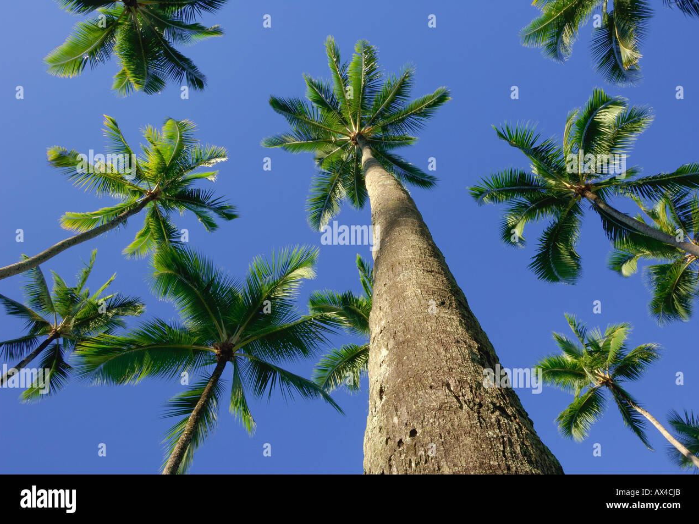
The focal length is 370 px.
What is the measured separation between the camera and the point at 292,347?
885 cm

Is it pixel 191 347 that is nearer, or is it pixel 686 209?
pixel 191 347

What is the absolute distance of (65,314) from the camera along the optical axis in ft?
43.5

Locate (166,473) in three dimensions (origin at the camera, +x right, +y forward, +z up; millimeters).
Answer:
(-2966, 6010, -3424)

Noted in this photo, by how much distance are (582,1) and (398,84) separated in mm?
6094

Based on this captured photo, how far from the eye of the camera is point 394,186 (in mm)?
5714

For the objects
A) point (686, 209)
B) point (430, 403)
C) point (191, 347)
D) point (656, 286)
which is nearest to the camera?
point (430, 403)

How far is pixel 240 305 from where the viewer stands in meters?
8.65

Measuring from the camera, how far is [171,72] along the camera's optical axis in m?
12.3

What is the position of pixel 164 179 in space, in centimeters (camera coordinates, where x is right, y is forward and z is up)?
(-584, 1169, 259)

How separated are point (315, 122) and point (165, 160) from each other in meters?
4.93

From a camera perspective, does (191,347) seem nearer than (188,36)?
Yes

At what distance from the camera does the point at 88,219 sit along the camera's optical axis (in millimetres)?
10996

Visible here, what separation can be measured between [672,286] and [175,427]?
16525mm

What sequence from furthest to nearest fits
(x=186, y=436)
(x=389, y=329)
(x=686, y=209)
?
1. (x=686, y=209)
2. (x=186, y=436)
3. (x=389, y=329)

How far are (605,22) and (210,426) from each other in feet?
52.3

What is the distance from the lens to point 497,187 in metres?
11.8

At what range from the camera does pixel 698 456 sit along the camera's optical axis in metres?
14.8

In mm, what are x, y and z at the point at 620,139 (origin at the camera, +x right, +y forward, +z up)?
(7818, 10686, 3523)

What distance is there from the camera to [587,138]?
35.3 ft

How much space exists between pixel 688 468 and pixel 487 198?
1646cm

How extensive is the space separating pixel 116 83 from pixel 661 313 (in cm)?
2102

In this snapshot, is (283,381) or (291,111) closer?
(283,381)
